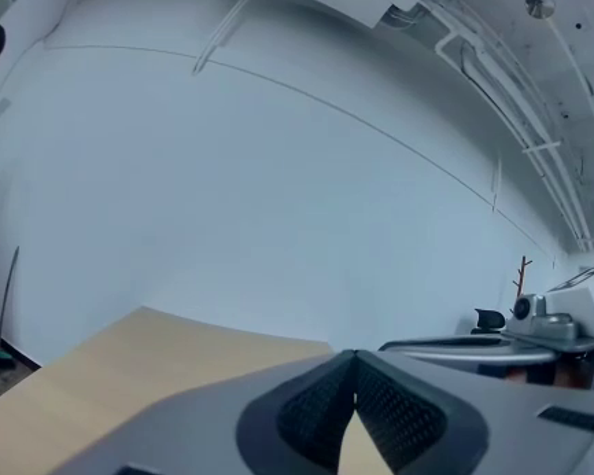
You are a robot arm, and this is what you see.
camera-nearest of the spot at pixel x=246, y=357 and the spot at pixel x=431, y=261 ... The spot at pixel x=246, y=357.
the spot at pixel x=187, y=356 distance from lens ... 0.629 metres.
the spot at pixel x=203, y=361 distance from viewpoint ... 0.627 metres.
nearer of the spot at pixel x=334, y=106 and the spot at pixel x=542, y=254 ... The spot at pixel x=334, y=106.
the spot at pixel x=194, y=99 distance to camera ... 0.950 metres.
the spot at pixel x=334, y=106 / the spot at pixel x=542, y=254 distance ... 3.086 metres.
